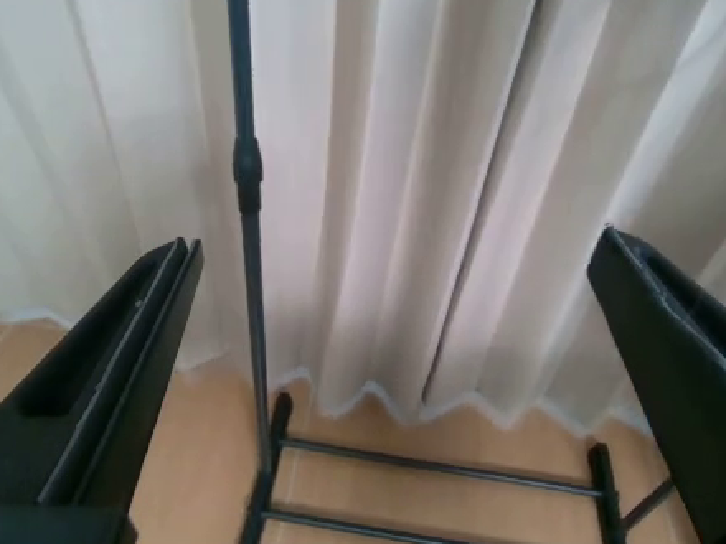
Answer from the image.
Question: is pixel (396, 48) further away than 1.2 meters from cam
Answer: No

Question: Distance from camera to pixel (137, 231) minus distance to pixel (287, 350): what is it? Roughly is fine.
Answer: Roughly -0.22 meters

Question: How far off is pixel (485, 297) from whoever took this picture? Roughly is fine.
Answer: Roughly 1.05 meters

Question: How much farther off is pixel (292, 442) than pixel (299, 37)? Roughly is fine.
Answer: Roughly 0.51 meters

